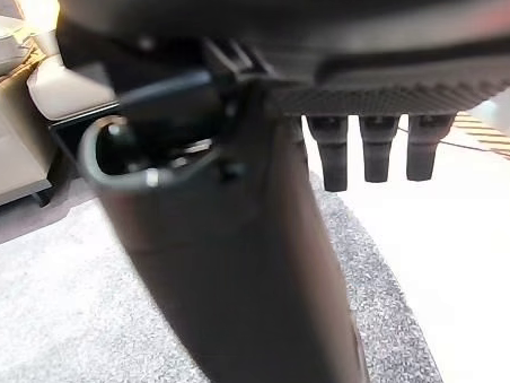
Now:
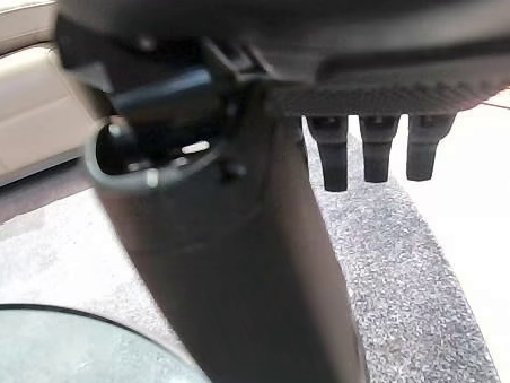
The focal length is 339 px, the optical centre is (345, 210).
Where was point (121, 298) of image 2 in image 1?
[53, 364]
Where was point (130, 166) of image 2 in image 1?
on the gripper
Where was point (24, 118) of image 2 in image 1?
out of view
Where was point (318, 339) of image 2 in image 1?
on the gripper
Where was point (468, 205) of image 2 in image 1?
[429, 246]
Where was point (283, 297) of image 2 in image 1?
on the gripper
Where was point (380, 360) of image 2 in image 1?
out of view
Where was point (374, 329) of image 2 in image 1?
out of view
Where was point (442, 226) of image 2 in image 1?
[404, 270]
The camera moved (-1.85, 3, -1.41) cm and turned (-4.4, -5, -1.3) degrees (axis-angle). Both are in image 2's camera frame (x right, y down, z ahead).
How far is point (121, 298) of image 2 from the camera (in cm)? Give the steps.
In image 1: (53, 364)
Lens distortion: small
Corrected for the turn = (53, 364) rotated by (4.4, 5, 1.3) degrees = (106, 319)
Disparity in y = 319 - 298 = 21 px
Pixels from centre = 319 - 210 = 109 px
Depth = (focal length * move down - pixels from centre * move ahead) / disparity = (339 * 3 - 109 * (-1.41)) / 21 = (1017 - (-153.69)) / 21 = 1170.69 / 21 = 55.7 cm
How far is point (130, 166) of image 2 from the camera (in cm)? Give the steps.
In image 1: it moves with the camera, so can't triangulate
Depth by eye ≈ 6.2 cm
